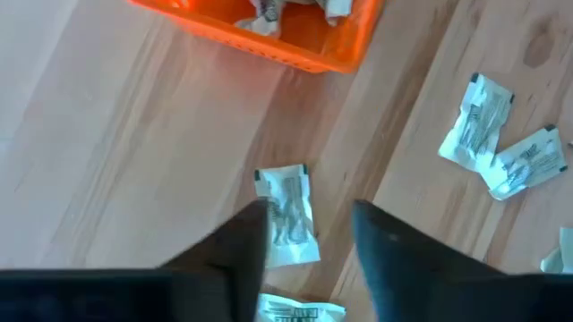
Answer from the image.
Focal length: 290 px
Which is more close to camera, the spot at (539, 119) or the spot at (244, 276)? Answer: The spot at (244, 276).
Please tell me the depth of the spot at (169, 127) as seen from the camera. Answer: 0.182 m.
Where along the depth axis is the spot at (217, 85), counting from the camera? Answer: 0.184 m.
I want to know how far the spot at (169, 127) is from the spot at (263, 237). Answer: 0.121 m.
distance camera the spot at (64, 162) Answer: 0.177 m.
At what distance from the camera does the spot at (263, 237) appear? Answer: 0.093 m.
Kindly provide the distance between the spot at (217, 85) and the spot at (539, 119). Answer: 0.221 m.
